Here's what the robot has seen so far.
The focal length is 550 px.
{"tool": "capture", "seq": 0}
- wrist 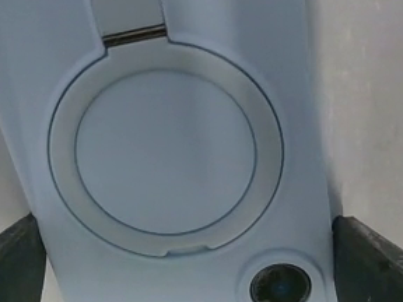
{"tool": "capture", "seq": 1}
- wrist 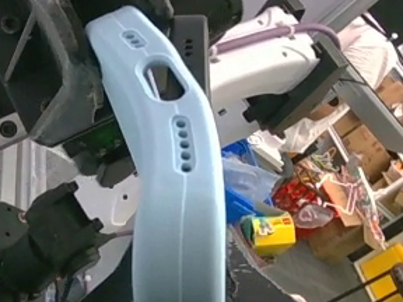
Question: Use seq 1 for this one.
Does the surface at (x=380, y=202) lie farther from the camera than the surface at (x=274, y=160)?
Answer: yes

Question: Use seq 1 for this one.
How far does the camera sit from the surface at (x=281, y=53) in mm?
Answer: 453 millimeters

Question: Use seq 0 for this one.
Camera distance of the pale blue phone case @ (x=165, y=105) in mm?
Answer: 127 millimeters

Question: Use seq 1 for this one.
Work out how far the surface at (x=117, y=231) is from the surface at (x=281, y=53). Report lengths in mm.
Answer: 253 millimeters

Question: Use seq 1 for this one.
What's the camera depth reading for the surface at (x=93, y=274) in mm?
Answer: 726 millimeters

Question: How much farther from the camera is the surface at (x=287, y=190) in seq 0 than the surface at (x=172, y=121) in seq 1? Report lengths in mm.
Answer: 53 millimeters

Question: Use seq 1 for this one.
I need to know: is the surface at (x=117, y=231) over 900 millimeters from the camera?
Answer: no

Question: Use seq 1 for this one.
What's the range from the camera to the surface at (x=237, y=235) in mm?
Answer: 1014 millimeters

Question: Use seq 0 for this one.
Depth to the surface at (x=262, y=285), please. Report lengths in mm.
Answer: 144 millimeters

